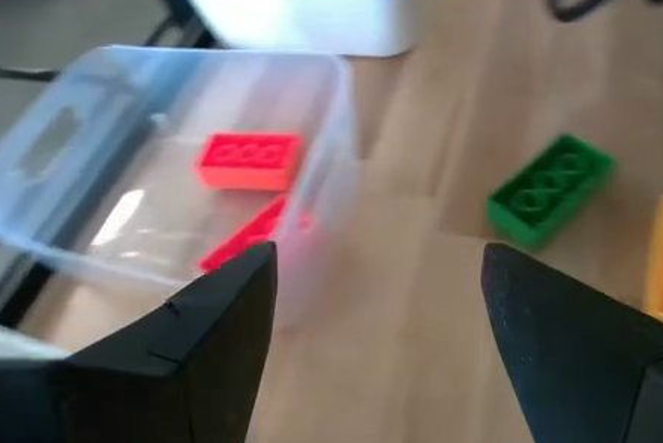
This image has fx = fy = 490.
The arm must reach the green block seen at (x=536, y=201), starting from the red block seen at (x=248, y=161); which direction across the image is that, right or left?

right

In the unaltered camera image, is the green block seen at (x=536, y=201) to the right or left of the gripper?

right

